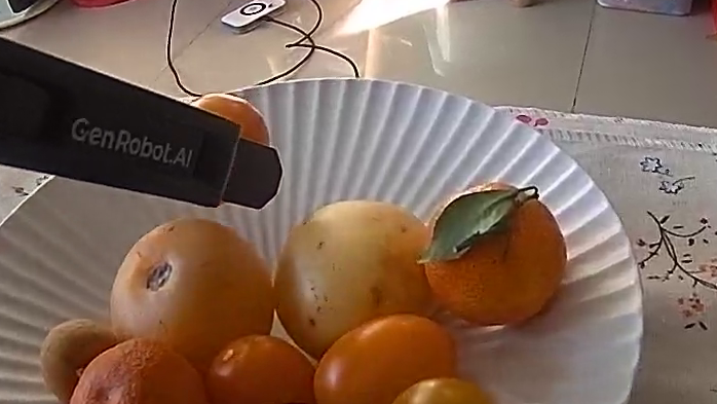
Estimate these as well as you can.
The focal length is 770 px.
Prompt: In terms of width, is the small orange fruit located at column 493, row 262 smaller than 7.5cm? Answer yes or no.
Response: yes

Prompt: In this photo, which way must the white ribbed bowl located at column 408, row 147 travel vertically to reach the green leaf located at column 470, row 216: up or down?
Response: down

Prompt: In this photo, which way must the white ribbed bowl located at column 408, row 147 travel vertically to reach the small orange fruit located at column 493, row 262: up or down?
Response: down

Prompt: which way must the green leaf travel sideways to end up centred in the photo?
Response: left

